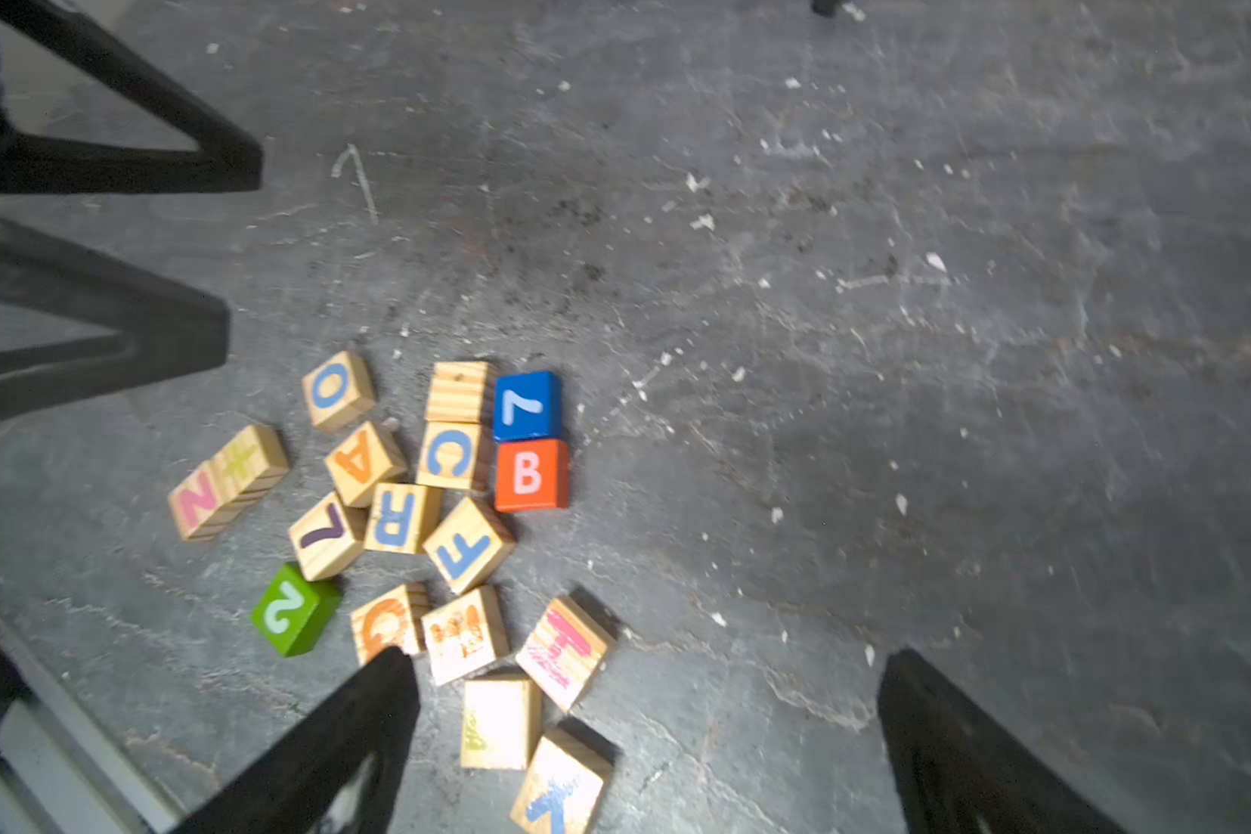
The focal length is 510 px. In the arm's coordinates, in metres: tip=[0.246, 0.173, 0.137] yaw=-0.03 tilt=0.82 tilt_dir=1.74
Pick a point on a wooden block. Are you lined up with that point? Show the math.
Wooden block: pixel (563, 649)
Spot straight below the gripper: (722, 616)
Offset right in the picture ~ -0.066 m
Offset up in the picture ~ -0.012 m
Picture right, in the arm's axes = (cos(yaw), sin(yaw)) = (cos(-0.03), sin(-0.03)) = (1.000, -0.030)
Picture up, in the arm's axes = (-sin(yaw), cos(yaw)) = (0.030, 1.000)
Move = offset right * picture right + offset up * picture up = -0.066 * (1.000, -0.030) + (-0.012) * (0.030, 1.000) = (-0.066, -0.010) m
New position = tip + move = (0.246, 0.173) + (-0.066, -0.010) = (0.180, 0.163) m
Length of the move = sqrt((-0.066)**2 + (-0.010)**2) = 0.067 m
Lined up (within 0.02 m)? 0.067 >= 0.02, so no
